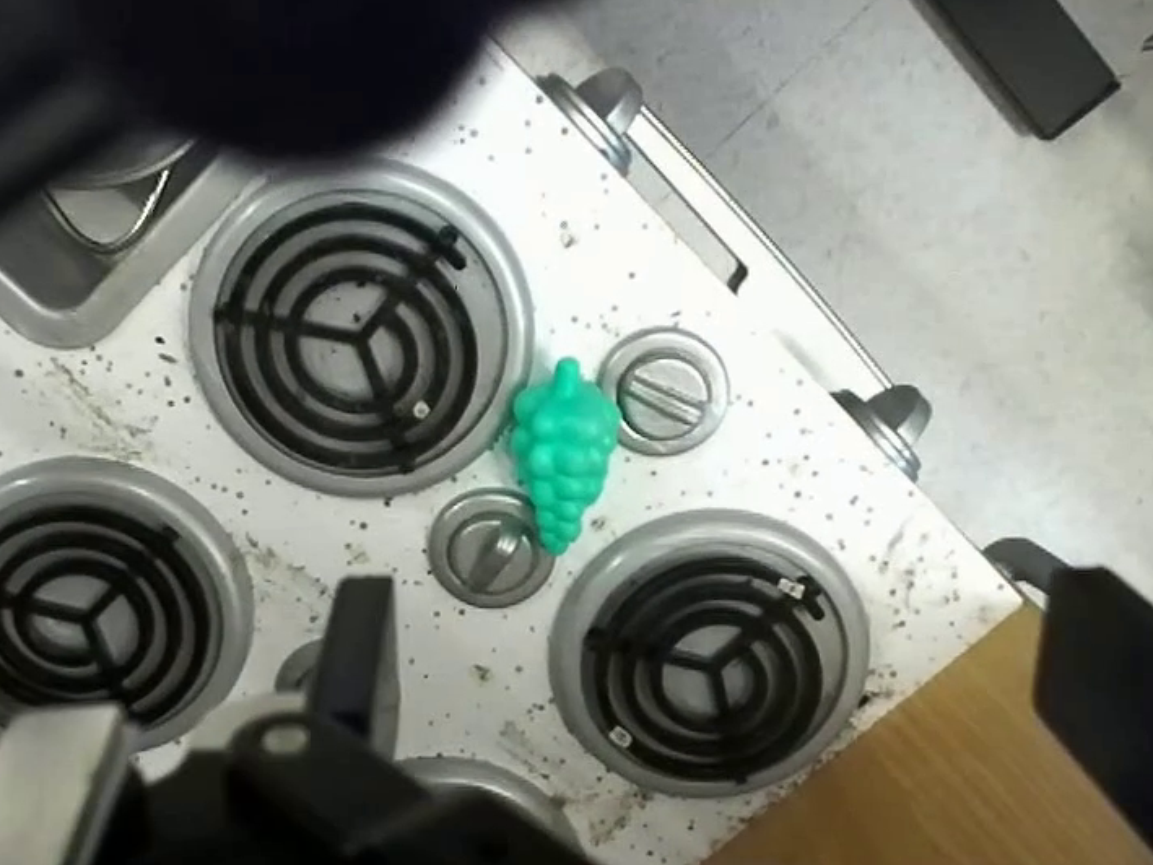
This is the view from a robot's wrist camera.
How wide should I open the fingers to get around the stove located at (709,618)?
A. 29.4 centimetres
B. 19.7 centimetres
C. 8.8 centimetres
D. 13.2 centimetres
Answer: D.
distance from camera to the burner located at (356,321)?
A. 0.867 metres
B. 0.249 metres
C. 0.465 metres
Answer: C.
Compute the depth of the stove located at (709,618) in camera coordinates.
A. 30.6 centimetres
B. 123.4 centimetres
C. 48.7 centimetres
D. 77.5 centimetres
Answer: C.
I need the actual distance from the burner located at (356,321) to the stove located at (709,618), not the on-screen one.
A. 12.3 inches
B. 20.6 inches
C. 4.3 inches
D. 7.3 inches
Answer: D.
